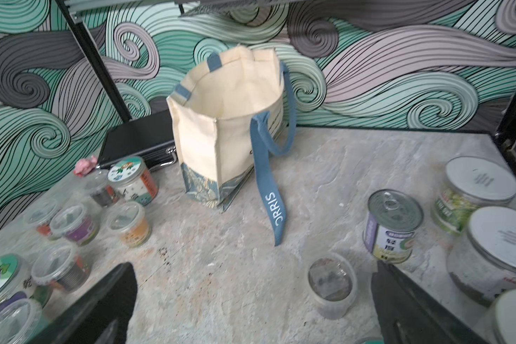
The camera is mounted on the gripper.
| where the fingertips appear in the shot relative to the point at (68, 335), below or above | above |
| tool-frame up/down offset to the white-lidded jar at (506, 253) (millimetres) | down 149 |
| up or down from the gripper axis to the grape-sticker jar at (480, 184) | down |
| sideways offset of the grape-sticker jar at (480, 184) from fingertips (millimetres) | right 342 |
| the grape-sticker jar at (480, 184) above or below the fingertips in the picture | above |
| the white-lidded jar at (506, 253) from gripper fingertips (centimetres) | 36.1 |
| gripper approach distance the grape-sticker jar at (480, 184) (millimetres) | 235 |
